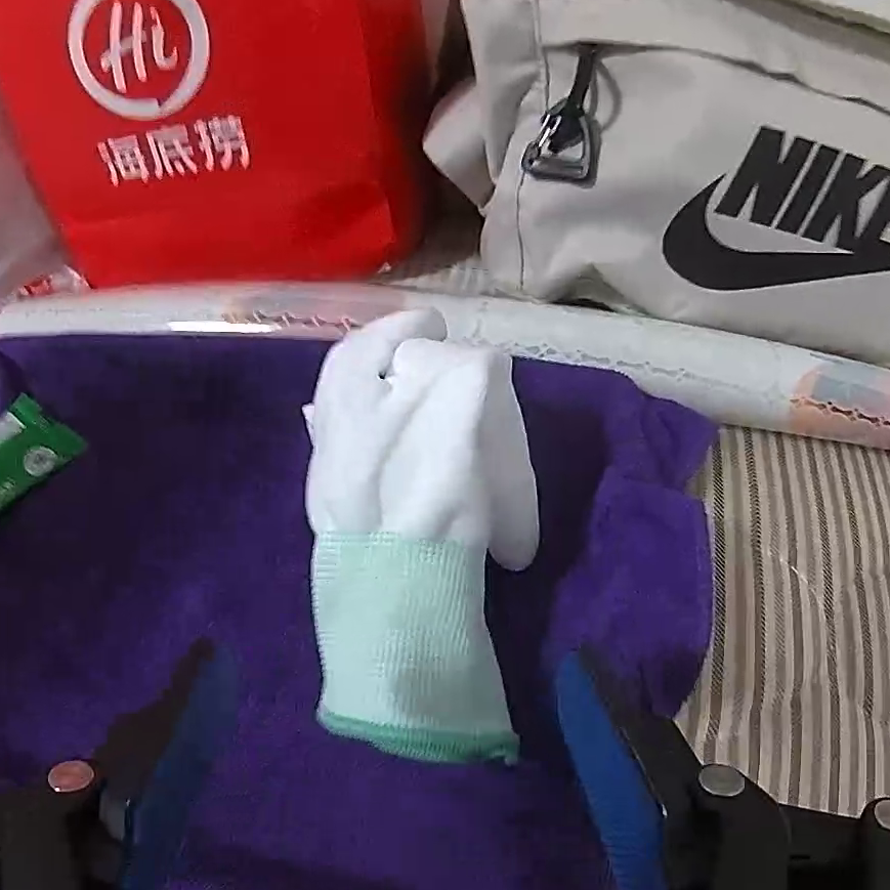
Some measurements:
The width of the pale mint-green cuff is 1.9 inches.
